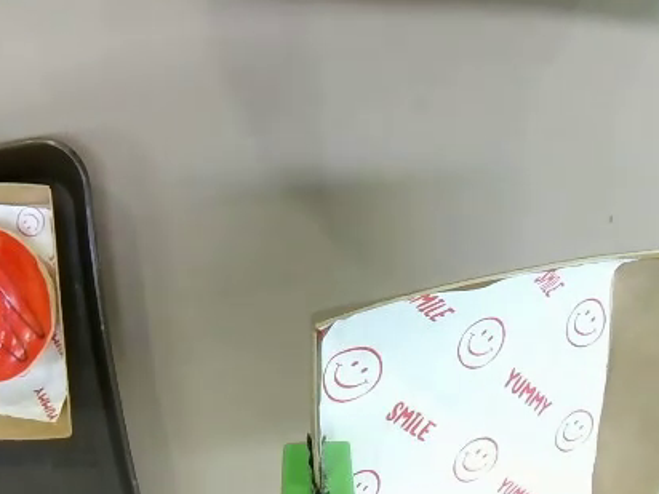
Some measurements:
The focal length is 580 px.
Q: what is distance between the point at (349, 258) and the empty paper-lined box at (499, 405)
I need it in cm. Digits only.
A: 17.8
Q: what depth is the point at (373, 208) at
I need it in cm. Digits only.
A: 34.4
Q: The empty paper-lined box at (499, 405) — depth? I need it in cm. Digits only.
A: 17.9
